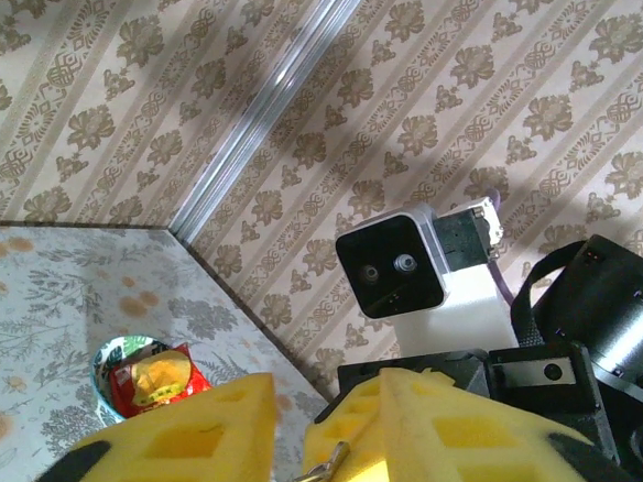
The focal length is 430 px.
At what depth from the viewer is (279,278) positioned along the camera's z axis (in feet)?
2.650

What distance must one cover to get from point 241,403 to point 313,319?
2.342ft

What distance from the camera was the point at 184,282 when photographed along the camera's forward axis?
72.4cm

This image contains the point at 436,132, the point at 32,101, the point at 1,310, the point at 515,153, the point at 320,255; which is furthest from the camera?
the point at 320,255

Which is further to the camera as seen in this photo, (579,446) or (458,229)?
(458,229)

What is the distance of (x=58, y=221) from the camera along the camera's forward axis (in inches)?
25.21

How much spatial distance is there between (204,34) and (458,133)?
41.3 centimetres

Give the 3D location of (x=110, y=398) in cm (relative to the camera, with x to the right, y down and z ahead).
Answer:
(-21.2, 15.9, 42.9)

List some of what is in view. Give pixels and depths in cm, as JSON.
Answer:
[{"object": "key", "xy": [322, 470], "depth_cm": 11.3}]

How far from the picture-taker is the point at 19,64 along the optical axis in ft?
1.483

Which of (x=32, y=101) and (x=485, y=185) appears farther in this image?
(x=485, y=185)

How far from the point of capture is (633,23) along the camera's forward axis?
587 millimetres

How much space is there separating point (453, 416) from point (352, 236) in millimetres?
116

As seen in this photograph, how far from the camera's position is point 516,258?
652 mm

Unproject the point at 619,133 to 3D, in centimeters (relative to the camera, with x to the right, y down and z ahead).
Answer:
(42.0, -15.1, 59.8)

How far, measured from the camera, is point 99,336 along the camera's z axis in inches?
20.01

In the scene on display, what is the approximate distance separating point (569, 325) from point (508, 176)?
0.497 metres

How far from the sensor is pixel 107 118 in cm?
58.1
